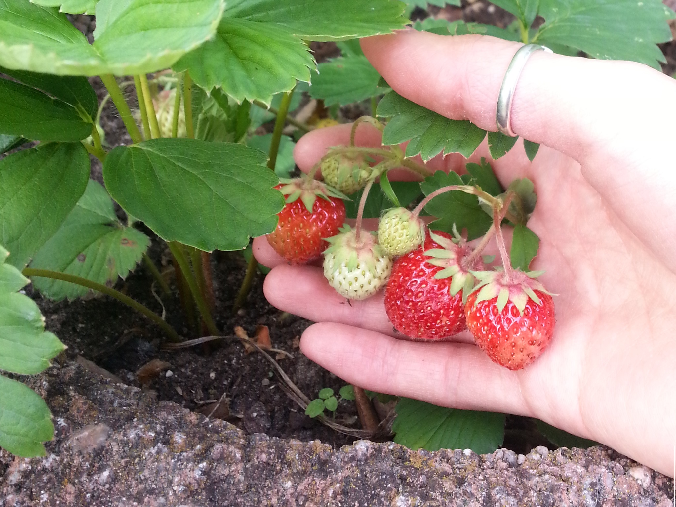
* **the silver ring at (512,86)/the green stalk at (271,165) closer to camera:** silver ring
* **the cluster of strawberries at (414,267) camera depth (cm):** 18
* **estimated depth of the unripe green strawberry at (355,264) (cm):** 18
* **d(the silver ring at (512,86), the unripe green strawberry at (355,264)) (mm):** 56
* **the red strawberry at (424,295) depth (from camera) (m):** 0.18
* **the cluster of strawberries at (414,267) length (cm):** 7
